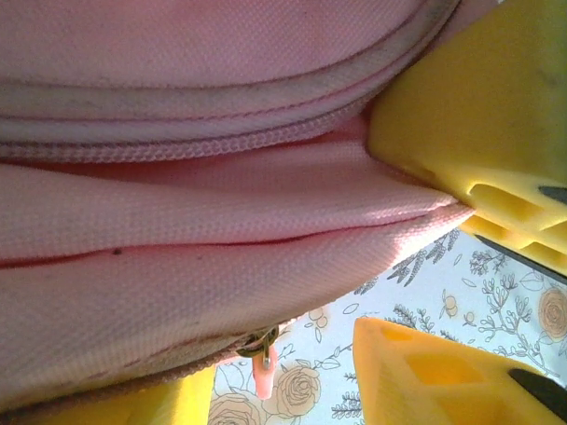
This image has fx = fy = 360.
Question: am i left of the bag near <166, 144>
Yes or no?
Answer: No

